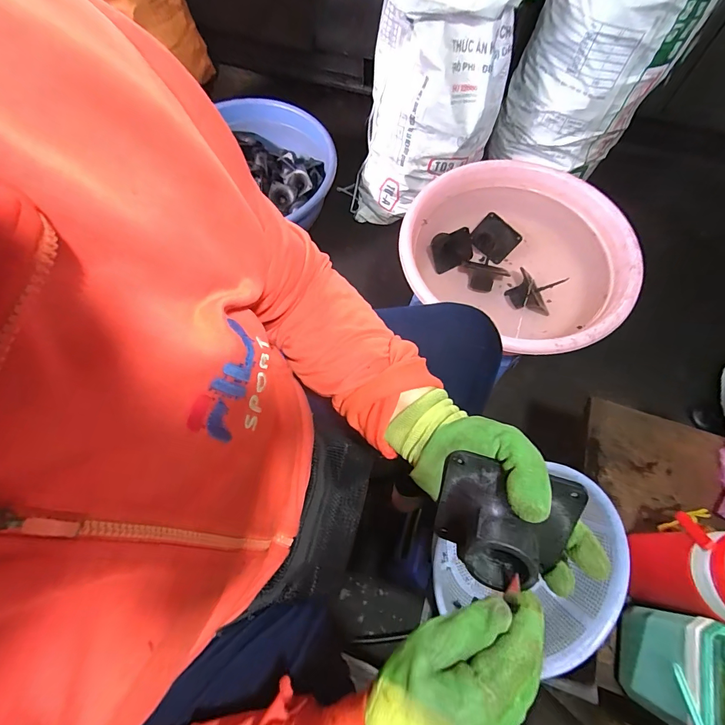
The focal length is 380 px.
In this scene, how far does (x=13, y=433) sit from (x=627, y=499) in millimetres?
800

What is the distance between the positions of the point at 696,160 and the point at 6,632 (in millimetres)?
2068

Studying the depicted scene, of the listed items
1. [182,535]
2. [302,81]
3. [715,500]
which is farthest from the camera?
[302,81]

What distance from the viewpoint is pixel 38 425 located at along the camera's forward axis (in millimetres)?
142

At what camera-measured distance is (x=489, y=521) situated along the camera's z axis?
254 mm

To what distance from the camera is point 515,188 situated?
80.7cm

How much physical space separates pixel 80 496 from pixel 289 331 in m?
0.220

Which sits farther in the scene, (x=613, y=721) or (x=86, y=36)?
(x=613, y=721)

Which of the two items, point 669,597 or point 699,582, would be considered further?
point 669,597

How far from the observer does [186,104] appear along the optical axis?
0.596 feet

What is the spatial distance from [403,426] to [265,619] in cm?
22.3

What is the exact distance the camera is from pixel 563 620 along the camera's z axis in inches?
20.85

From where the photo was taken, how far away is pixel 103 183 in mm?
150

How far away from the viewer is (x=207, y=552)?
0.212m

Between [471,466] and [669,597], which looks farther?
[669,597]

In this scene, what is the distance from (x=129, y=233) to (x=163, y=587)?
169 mm

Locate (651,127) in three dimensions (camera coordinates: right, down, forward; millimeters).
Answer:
(1123, -912, 1483)

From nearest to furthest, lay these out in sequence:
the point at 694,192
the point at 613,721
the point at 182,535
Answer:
the point at 182,535
the point at 613,721
the point at 694,192

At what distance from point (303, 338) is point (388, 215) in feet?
3.908

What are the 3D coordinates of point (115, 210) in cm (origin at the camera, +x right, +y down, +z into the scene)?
(-10.0, -6.2, 15.4)

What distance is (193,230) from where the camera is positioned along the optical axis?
0.190m

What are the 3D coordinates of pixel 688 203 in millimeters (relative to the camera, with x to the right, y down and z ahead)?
(1245, -606, 1457)

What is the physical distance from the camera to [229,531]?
22.6 cm
